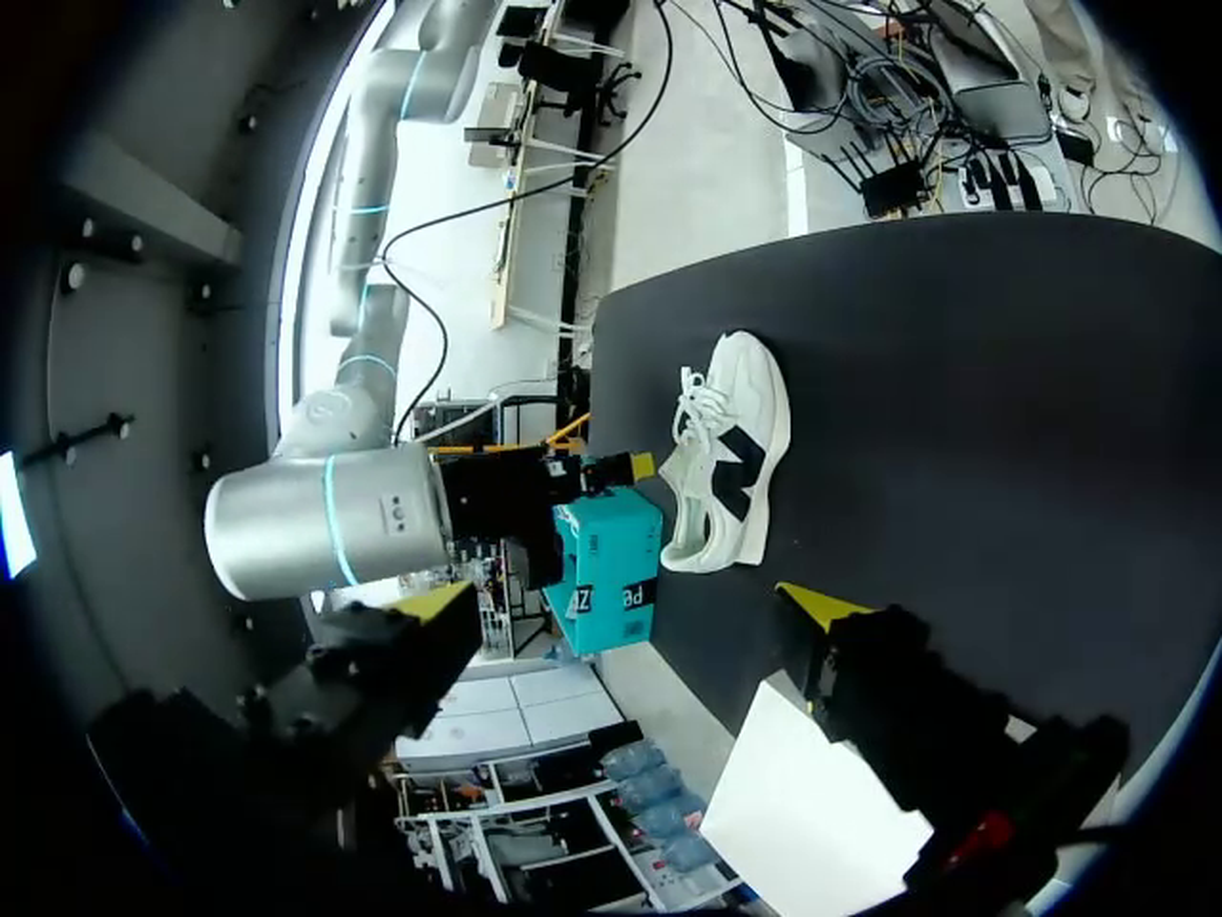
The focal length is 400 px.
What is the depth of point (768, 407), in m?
0.413
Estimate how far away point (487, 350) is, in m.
3.235
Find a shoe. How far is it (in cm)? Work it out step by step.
Pixel: (732, 419)
Opposite edges: (697, 572), (751, 335)
Size in the image = sqrt((751 - 697)^2 + (572 - 335)^2) = 243 px
Real size ≈ 27.9 cm
Depth = focal length * real size / size in the image = 400 * 27.9 / 243 = 45.9 cm
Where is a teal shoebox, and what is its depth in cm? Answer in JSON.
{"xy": [604, 597], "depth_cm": 67.1}
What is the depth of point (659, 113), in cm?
198.9
